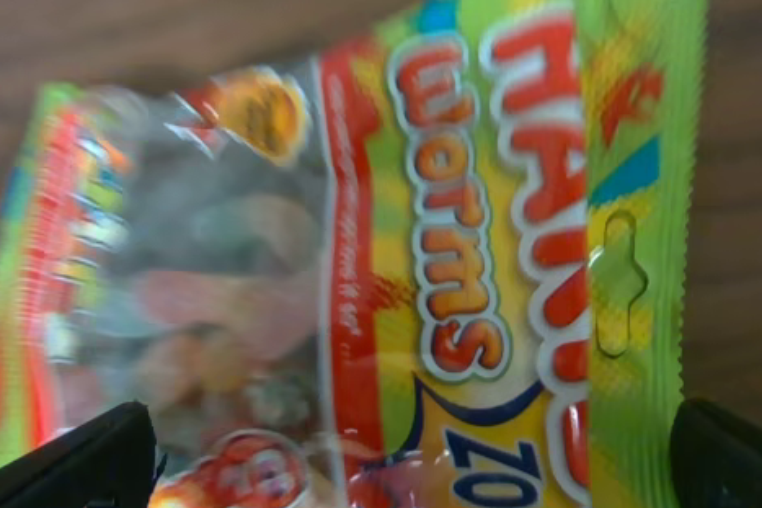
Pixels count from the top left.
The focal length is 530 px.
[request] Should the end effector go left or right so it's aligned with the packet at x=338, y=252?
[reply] Left.
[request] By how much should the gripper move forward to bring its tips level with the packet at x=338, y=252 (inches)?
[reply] 1.1 in.
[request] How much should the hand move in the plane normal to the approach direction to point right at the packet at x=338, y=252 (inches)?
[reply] Left by 0.5 in, then up by 1.0 in.
